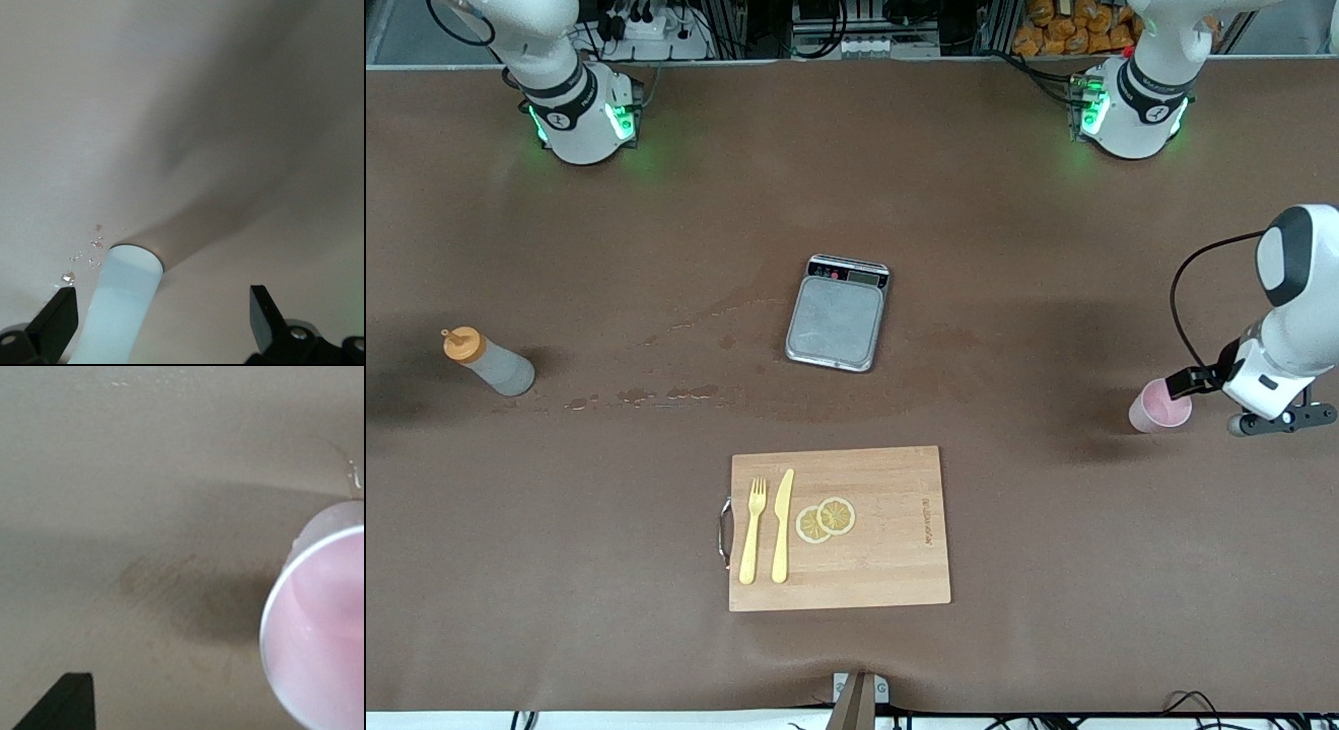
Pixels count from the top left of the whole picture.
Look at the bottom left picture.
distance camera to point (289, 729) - 288 millimeters
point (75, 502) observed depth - 274 millimeters
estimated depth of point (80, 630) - 292 millimeters
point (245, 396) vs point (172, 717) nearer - Point (245, 396)
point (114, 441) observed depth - 262 millimeters
